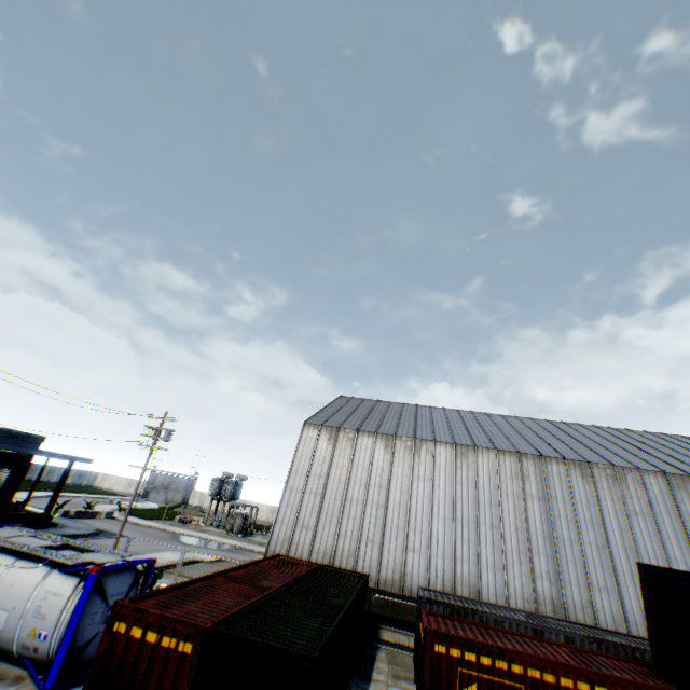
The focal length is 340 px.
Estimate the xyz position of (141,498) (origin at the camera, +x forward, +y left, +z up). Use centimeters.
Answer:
(7262, 4278, -3234)

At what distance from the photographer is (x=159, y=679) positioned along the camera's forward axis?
779 centimetres

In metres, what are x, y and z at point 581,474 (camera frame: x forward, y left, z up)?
(22.84, -15.67, -8.60)

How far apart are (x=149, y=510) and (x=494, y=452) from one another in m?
52.8

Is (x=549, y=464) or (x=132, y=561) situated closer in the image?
(x=132, y=561)

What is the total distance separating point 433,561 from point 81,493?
68.5 m

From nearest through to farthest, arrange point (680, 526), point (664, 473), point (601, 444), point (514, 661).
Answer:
point (514, 661) → point (680, 526) → point (664, 473) → point (601, 444)

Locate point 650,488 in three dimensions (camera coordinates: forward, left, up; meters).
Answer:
(21.86, -19.37, -9.12)

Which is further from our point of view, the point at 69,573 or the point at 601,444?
the point at 601,444

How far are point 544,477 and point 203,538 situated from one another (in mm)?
36656

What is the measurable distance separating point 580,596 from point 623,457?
10.8 metres

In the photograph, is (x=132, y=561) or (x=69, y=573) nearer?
(x=69, y=573)

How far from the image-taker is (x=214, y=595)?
35.0 ft

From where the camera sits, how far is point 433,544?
838 inches

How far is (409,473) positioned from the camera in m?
24.2

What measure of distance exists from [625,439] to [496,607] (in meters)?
22.4

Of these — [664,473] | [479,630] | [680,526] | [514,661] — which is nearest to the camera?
[514,661]

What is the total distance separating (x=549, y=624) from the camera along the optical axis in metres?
14.5

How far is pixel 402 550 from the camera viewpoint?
21.3 meters

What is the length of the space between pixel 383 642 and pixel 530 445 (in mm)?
16428

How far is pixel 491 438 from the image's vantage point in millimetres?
27234

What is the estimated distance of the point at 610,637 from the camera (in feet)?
48.4

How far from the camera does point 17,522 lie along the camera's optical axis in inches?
1075
